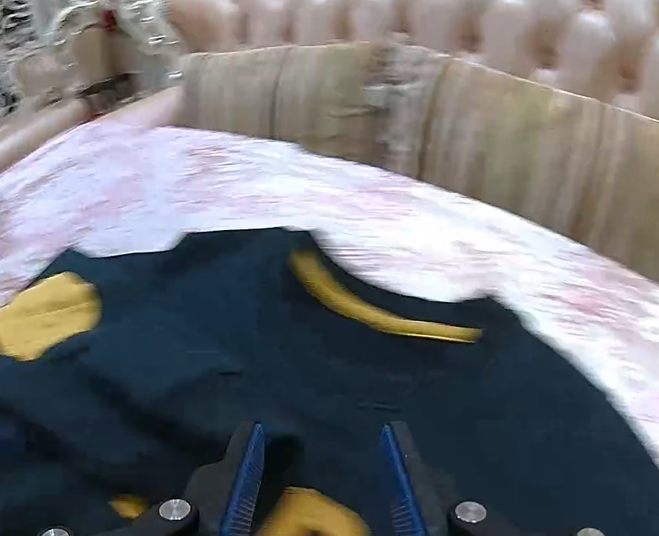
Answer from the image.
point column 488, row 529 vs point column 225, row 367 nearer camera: Point column 488, row 529
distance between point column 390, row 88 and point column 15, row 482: 65.9 cm
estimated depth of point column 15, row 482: 15.6 cm
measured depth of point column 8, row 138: 121.2 cm
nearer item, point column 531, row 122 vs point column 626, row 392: Point column 626, row 392
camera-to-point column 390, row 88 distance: 60.8 cm
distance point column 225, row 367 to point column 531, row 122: 49.4 cm
